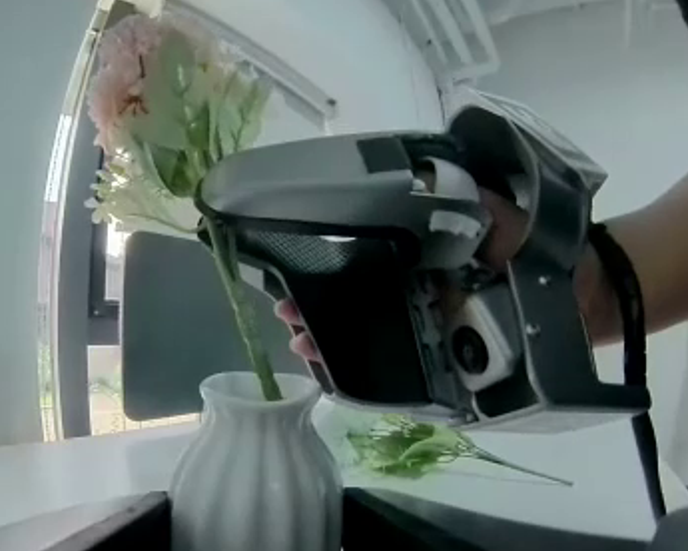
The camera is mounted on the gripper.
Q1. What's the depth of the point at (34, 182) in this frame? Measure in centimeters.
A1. about 32.2 cm

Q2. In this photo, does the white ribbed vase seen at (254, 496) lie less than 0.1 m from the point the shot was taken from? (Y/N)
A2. Y

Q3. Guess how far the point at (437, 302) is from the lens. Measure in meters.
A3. about 0.131 m

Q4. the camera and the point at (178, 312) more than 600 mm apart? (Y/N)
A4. N

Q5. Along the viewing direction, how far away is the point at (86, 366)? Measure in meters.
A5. about 0.420 m

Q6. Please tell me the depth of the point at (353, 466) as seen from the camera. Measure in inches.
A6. about 10.9 in

